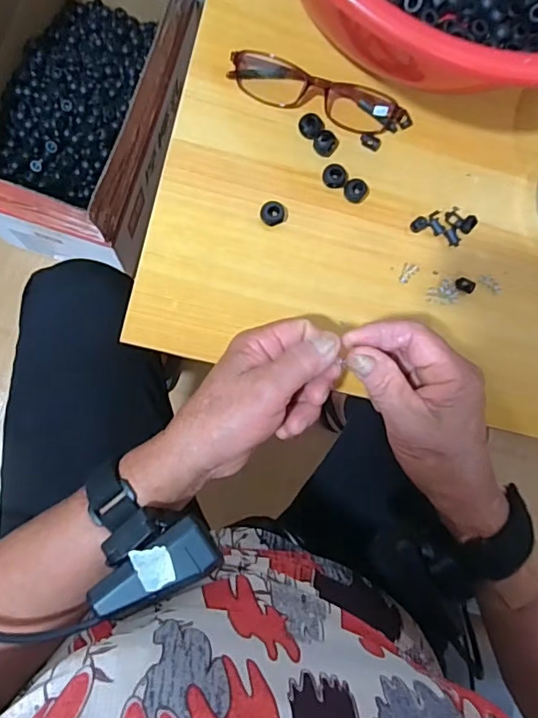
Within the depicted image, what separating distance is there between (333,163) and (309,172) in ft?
0.06

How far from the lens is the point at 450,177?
0.41 metres

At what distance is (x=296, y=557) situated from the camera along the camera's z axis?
368mm

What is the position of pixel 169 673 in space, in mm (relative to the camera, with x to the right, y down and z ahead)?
(-42, 134, 222)

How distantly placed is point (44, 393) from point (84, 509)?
13.2cm

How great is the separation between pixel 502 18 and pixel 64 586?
52.0 cm

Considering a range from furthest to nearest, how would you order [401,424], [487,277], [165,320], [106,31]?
[106,31], [487,277], [165,320], [401,424]

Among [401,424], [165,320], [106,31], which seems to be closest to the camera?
[401,424]

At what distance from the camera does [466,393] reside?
0.29m

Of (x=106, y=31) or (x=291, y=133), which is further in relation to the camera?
(x=106, y=31)

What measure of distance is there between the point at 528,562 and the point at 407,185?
0.28 m

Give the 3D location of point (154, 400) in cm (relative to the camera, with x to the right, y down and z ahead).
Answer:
(-9.2, 3.3, 41.9)

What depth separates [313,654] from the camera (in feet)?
0.85

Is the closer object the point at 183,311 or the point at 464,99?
the point at 183,311

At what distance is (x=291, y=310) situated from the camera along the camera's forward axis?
388 mm

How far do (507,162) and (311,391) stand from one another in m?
0.26

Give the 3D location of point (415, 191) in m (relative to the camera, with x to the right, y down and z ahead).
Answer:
(0.116, -0.133, 0.411)

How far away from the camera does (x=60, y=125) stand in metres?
0.66

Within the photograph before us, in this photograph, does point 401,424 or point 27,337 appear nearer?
point 401,424

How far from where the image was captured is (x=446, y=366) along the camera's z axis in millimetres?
294

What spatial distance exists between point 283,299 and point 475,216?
169 mm

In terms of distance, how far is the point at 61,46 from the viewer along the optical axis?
716mm

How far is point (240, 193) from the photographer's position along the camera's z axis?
1.284 feet
